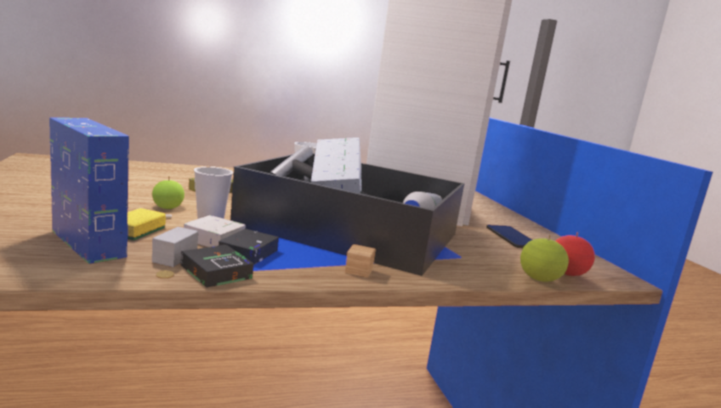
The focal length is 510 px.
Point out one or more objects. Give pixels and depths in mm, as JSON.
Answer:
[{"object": "box", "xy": [338, 164], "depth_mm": 1031}, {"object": "phone", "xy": [510, 235], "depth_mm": 1183}]

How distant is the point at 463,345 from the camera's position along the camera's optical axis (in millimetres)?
1686

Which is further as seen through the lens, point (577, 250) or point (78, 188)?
point (577, 250)

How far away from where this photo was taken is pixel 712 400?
199.4 cm

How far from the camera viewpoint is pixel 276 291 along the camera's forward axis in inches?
29.73

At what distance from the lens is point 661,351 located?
2.345m

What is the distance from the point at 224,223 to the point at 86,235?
0.235 m

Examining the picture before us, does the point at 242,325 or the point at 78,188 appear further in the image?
the point at 242,325

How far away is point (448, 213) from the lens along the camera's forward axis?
100.9 centimetres

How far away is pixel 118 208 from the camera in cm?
76.7

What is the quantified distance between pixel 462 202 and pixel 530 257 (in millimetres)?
324

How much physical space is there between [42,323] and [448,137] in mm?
1680

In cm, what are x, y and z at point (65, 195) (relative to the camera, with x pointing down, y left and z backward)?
(-1.4, 46.5, -79.8)

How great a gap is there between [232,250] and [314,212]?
7.13 inches

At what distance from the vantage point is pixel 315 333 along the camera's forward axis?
6.857 feet

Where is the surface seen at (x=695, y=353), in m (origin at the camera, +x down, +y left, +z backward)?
(0.698, -1.565, -2.373)

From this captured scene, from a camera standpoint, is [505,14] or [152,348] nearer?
[505,14]

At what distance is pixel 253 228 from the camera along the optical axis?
39.16 inches
